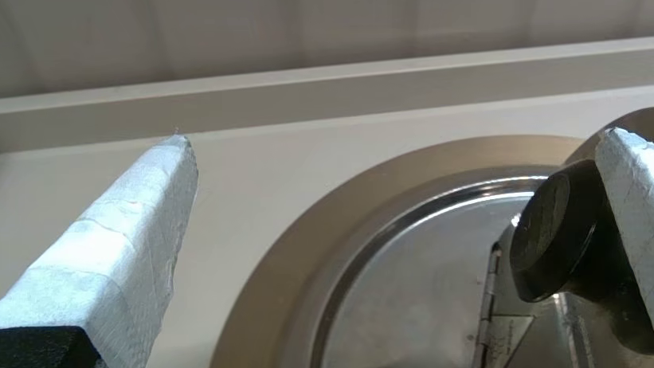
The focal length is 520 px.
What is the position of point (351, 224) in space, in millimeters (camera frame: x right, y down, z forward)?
(9, 14, 188)

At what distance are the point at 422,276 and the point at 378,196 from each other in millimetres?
36

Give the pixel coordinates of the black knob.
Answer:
[554,229]

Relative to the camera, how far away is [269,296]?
0.566 feet

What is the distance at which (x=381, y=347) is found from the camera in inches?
6.27

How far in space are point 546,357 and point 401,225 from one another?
0.065 m

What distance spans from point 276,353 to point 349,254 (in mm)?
41

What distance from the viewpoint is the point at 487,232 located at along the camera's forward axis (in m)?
0.188

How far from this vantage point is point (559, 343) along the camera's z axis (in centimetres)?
15.7

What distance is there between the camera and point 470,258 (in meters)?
0.181

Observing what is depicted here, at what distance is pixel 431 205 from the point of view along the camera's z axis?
195mm

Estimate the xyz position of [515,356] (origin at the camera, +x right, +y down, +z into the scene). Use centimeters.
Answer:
(5.8, 5.3, 15.6)

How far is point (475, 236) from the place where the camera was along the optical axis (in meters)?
0.187

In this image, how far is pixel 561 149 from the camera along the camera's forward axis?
0.212 meters

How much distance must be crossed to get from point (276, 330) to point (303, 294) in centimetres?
1.5
